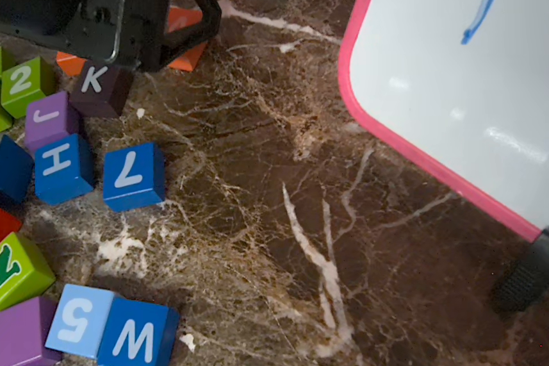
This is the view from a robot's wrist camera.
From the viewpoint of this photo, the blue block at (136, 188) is 228 mm away.
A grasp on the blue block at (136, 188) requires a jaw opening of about 33 mm.
